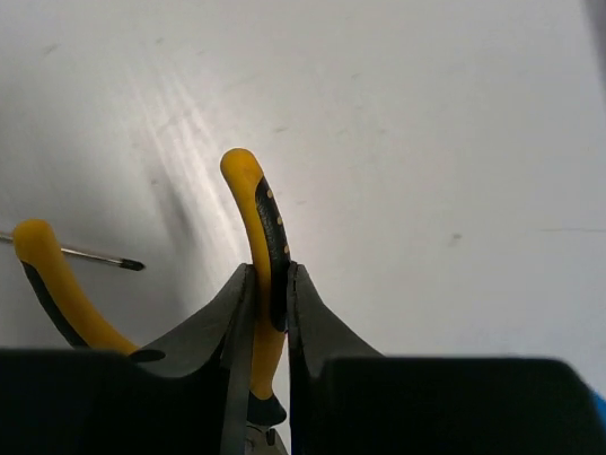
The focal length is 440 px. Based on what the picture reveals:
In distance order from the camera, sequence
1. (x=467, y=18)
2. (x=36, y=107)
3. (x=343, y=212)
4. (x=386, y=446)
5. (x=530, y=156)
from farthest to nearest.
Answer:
(x=530, y=156) > (x=467, y=18) > (x=343, y=212) > (x=36, y=107) > (x=386, y=446)

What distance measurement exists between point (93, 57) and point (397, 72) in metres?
0.173

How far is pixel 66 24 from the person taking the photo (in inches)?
8.14

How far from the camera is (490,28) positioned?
0.974 feet

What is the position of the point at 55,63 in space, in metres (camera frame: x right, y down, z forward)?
(-0.118, -0.078, 0.206)

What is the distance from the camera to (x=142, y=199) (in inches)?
8.82

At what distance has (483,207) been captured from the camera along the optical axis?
30.4 centimetres

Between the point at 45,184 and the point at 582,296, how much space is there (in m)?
0.374

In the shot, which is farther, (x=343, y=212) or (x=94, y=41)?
(x=343, y=212)

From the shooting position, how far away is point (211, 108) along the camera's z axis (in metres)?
0.234

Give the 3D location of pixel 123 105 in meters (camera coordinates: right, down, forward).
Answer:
(-0.090, -0.061, 0.218)

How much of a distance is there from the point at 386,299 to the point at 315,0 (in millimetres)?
184

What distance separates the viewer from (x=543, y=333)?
332 millimetres

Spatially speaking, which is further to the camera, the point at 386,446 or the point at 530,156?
the point at 530,156

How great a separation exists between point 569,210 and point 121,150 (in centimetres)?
31.4

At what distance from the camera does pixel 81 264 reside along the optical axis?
8.50 inches

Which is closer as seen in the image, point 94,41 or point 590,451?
point 590,451

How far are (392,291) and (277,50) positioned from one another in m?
0.161

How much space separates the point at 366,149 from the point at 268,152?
62 millimetres

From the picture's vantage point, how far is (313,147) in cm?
25.6

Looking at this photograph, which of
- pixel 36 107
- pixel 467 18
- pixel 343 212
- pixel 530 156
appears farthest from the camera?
pixel 530 156

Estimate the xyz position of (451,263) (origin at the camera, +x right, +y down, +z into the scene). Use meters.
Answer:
(0.099, 0.024, 0.297)

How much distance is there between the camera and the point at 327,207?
262mm
